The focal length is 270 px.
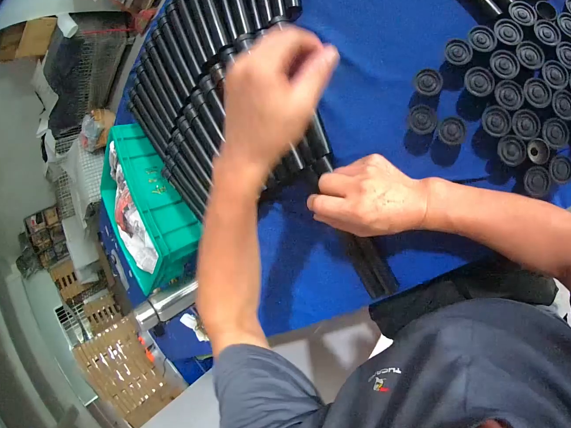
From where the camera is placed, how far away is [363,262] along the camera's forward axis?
380mm

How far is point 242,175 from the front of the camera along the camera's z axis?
230mm

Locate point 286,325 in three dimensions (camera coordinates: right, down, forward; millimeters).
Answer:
(-6, 241, 553)

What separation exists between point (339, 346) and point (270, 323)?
0.446 meters

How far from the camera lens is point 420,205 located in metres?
0.263

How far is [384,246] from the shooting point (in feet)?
1.170

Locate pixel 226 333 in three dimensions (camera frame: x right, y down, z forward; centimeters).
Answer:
(-7.6, 13.9, 29.5)

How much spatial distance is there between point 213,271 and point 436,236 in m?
0.295

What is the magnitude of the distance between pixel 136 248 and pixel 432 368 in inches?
30.26

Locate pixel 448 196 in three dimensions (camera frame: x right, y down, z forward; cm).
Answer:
(17.4, -2.1, 25.3)

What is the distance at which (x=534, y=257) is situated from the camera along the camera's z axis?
191 mm

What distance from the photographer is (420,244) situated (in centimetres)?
33.8

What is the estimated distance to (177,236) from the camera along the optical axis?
559 millimetres

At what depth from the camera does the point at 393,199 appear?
26.2 cm

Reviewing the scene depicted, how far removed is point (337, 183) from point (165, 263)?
461 millimetres

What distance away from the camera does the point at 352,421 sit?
17.4 centimetres
